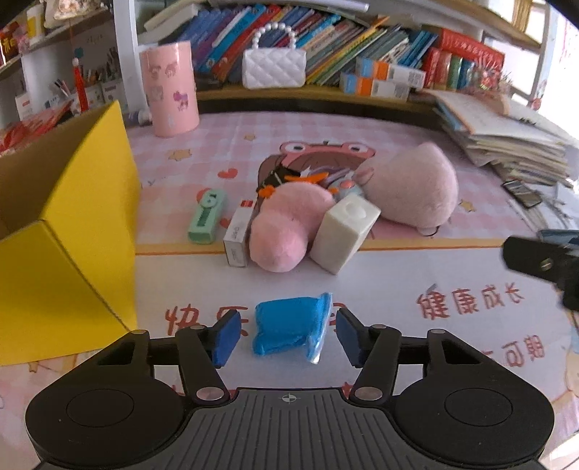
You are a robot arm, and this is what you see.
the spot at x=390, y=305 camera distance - 199 millimetres
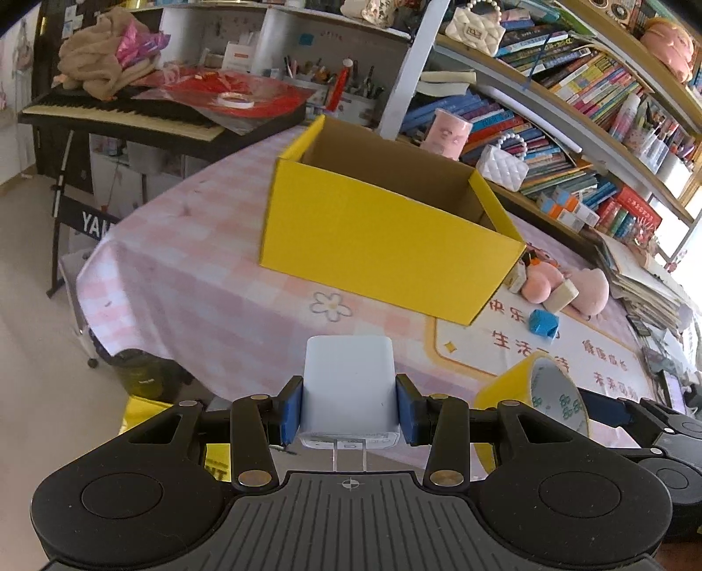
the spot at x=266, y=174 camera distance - 468 millimetres
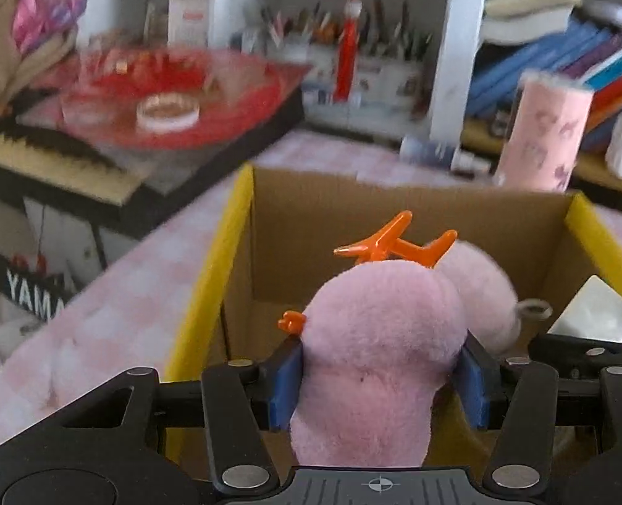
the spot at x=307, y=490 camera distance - 60 millimetres
